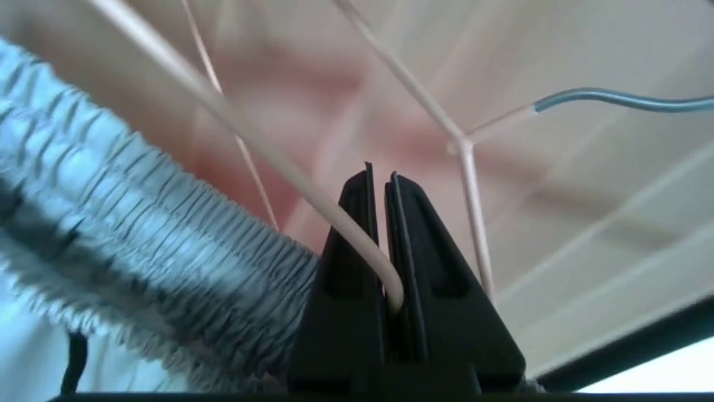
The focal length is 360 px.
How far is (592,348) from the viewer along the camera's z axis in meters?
0.841

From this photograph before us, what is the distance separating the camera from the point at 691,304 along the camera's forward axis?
26.92 inches

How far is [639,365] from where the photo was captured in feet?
2.698

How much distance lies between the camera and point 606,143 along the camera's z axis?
14.98 inches

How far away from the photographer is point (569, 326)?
76.3 cm
